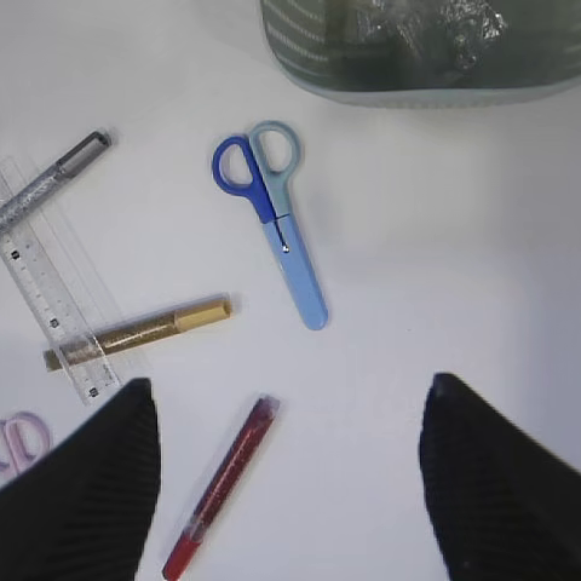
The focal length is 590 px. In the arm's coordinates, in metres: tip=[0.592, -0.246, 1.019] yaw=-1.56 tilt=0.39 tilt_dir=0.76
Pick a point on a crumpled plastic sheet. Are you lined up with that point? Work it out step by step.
Crumpled plastic sheet: pixel (423, 24)
Going straight down, the gripper lands at: (386, 258)
Offset right in the picture ≈ 0.016 m
Offset up in the picture ≈ 0.123 m
Picture right, in the arm's axes = (cos(yaw), sin(yaw)) = (cos(-1.56), sin(-1.56)) = (0.011, -1.000)
Picture up, in the arm's axes = (-sin(yaw), cos(yaw)) = (1.000, 0.011)
Move = offset right × picture right + offset up × picture up = 0.016 × (0.011, -1.000) + 0.123 × (1.000, 0.011) = (0.123, -0.015) m
Goal = tip + move = (0.592, -0.246) + (0.123, -0.015) = (0.715, -0.261) m
Distance to move = √(0.123² + (-0.015)²) = 0.124 m
Lined up (within 0.02 m)? 0.124 ≥ 0.02, so no
